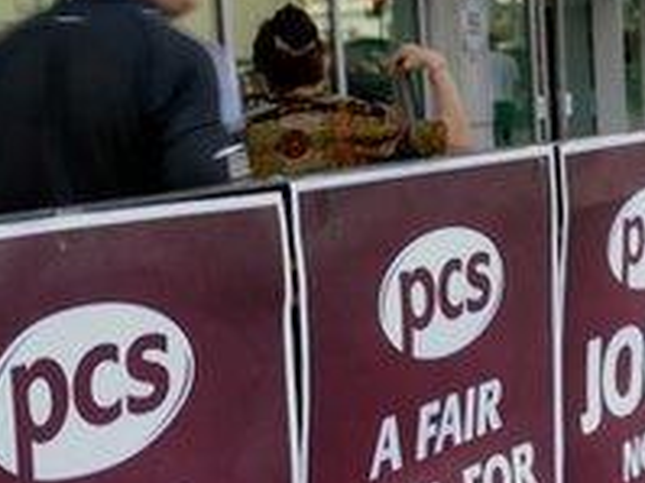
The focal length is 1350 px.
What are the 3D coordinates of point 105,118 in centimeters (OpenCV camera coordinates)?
(-44, -25, 275)

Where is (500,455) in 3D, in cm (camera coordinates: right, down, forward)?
(25, 30, 190)

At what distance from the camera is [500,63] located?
12.4 metres

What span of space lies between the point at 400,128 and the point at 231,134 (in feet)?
4.85

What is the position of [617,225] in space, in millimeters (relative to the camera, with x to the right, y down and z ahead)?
(465, -25, 2129)

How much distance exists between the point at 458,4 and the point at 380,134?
654cm

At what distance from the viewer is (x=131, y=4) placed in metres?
2.88

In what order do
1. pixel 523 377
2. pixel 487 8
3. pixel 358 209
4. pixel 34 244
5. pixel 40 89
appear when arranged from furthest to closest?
pixel 487 8
pixel 40 89
pixel 523 377
pixel 358 209
pixel 34 244

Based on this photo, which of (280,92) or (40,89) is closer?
(40,89)

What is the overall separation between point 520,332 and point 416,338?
0.24 m

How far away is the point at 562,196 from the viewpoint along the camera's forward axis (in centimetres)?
201

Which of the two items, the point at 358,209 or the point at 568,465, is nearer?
the point at 358,209

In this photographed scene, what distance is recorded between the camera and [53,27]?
281 cm

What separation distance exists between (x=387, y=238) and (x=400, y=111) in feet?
10.2

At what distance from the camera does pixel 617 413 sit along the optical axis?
216 centimetres

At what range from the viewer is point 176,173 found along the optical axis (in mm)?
2765

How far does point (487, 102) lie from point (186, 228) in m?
9.70

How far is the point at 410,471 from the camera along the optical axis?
1.73m

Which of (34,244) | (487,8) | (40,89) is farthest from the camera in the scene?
(487,8)

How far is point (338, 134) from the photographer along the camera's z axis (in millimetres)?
4155

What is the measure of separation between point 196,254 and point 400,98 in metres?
3.83

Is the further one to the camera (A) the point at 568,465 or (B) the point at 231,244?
(A) the point at 568,465

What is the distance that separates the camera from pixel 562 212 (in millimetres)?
2006
